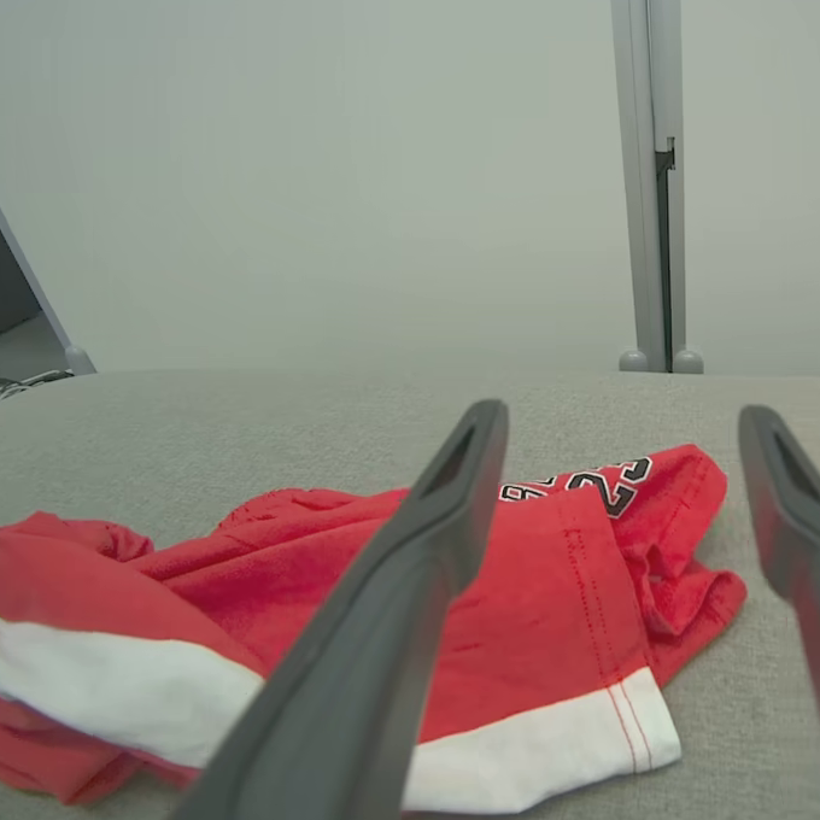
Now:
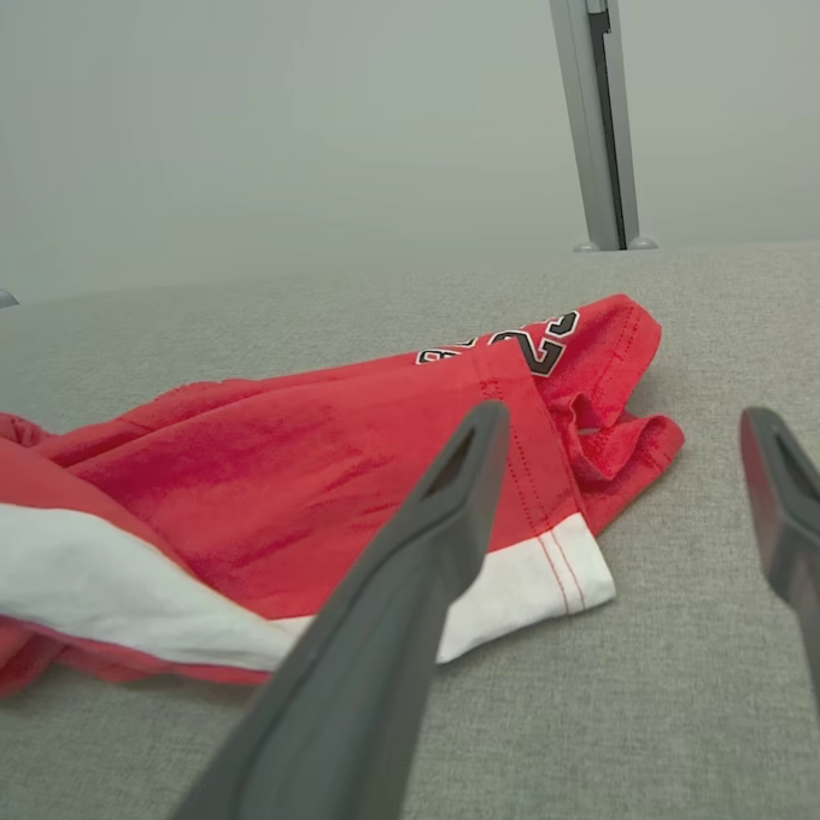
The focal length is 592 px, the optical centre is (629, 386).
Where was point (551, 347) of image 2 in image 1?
[624, 492]
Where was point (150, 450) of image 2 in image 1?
[252, 567]
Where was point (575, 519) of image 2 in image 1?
[644, 673]
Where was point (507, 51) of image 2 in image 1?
[578, 178]
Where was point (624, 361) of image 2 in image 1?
[690, 509]
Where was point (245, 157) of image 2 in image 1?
[326, 250]
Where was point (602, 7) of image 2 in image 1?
[669, 147]
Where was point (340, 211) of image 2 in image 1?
[406, 305]
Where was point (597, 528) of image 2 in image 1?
[664, 683]
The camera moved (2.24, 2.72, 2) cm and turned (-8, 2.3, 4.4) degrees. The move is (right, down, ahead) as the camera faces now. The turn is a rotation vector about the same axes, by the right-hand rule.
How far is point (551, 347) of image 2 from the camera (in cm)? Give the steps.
Match in image 1: (624, 492)
Lens distortion: small
Corrected for the turn = (624, 492) rotated by (8, -2.3, -4.4) degrees = (605, 409)
Parallax in y = 409 - 347 = 62 px
Pixels from centre = 409 - 386 = 23 px
Depth = (focal length · move down - pixels from centre · move ahead) / parallax = (592 · 2.72 - 23 · 2) / 62 = (1610.24 - 46) / 62 = 1564.24 / 62 = 25.2 cm
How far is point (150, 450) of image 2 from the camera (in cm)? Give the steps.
Match in image 1: (252, 567)
Lens distortion: too large to triangulate
Depth by eye ≈ 21.0 cm
